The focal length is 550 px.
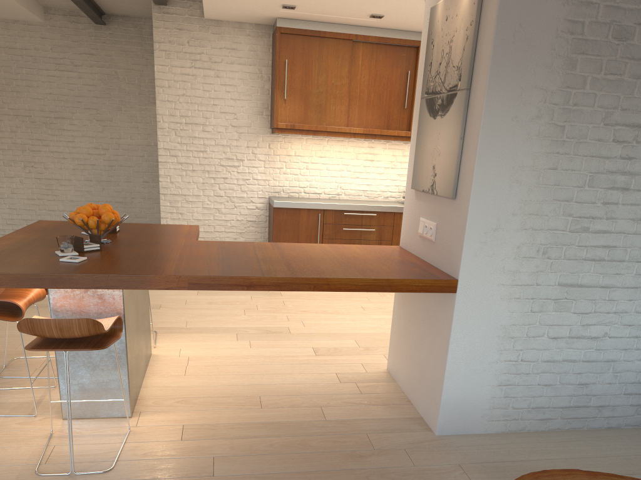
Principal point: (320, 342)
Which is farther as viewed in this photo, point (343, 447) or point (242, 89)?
point (242, 89)

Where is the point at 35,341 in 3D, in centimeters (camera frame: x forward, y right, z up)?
(257, -134, 0)

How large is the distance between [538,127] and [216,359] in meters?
2.59

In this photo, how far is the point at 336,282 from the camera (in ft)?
8.95

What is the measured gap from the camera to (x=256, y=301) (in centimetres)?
560

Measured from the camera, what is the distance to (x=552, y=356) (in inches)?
122

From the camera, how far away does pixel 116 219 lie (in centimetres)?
320

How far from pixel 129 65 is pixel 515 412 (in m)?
7.06

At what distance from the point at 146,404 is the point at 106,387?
317 mm

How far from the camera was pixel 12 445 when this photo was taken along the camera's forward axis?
279 centimetres

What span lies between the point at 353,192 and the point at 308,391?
413 centimetres

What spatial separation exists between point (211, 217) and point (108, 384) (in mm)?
4193

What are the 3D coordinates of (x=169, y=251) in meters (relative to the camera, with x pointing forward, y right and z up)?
(3.11, -0.86, 0.51)

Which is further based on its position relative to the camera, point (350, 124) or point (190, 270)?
point (350, 124)

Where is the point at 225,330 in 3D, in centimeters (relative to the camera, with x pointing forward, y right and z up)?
(469, -82, 10)

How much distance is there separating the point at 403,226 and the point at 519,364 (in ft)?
4.01

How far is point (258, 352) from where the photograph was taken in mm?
4230

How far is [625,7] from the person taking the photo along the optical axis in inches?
99.1

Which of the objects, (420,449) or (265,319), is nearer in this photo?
(420,449)

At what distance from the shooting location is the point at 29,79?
7316 millimetres

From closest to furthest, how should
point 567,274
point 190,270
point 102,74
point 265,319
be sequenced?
point 190,270, point 567,274, point 265,319, point 102,74

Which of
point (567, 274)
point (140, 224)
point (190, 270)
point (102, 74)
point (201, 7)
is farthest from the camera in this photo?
point (102, 74)

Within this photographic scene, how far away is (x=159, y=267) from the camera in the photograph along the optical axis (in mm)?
2721
